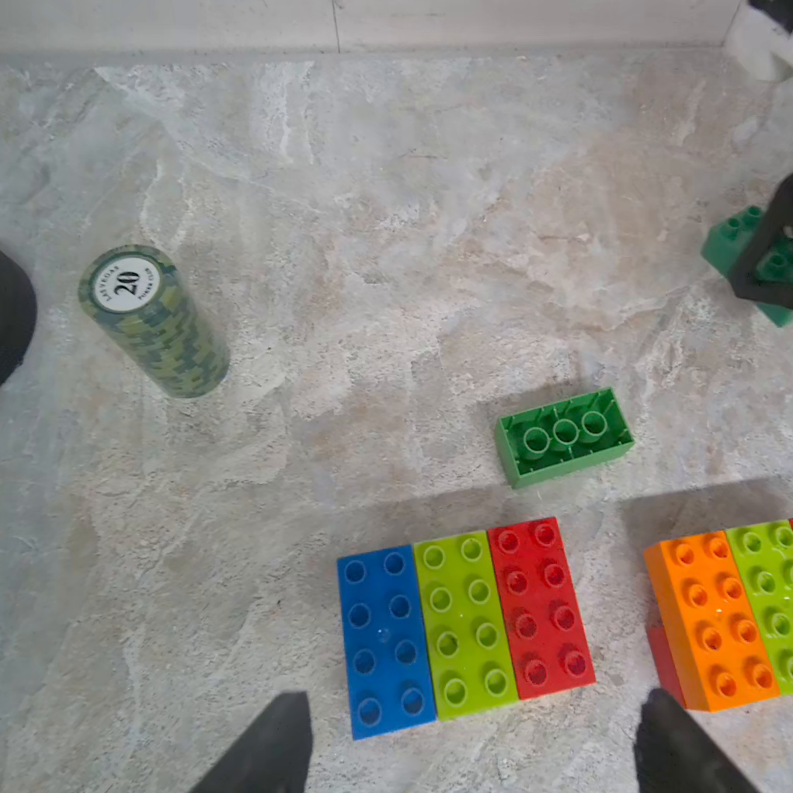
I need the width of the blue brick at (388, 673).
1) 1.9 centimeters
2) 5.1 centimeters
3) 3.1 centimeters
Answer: 3
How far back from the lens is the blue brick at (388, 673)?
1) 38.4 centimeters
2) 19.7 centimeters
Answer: 2
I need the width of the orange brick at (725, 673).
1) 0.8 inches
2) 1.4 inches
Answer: 2
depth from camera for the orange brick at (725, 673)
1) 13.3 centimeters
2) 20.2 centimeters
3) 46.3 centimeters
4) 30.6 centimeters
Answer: 2
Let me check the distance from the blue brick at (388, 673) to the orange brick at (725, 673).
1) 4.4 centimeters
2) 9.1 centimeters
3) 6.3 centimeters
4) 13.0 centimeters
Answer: 4
